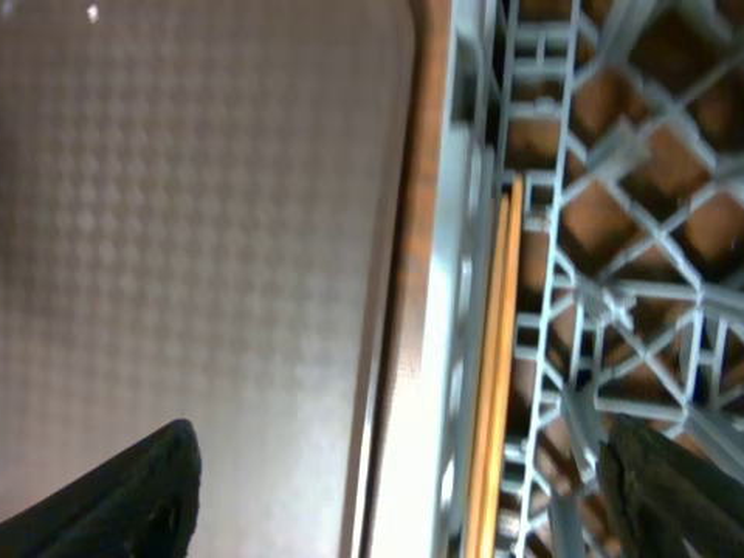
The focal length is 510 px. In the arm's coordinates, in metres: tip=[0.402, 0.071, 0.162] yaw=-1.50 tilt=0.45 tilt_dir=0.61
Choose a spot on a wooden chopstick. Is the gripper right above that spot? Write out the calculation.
Wooden chopstick: pixel (502, 357)
Spot straight below the gripper: (446, 374)
Gap right in the picture ≈ 0.015 m
Gap up in the picture ≈ -0.008 m, ignoring height (the point only appears above the landing spot because of the viewpoint)
Picture right, in the arm's axes = (cos(yaw), sin(yaw)) = (cos(-1.50), sin(-1.50)) = (0.071, -0.997)
Picture up, in the arm's axes = (-sin(yaw), cos(yaw)) = (0.997, 0.071)
Move = gap right × picture right + gap up × picture up = 0.015 × (0.071, -0.997) + (-0.008) × (0.997, 0.071) = (-0.007, -0.016) m
New position = tip + move = (0.402, 0.071) + (-0.007, -0.016) = (0.395, 0.055) m
Length of the move = √((-0.007)² + (-0.016)²) = 0.017 m
Lined up (within 0.02 m)? 0.017 < 0.02, so yes
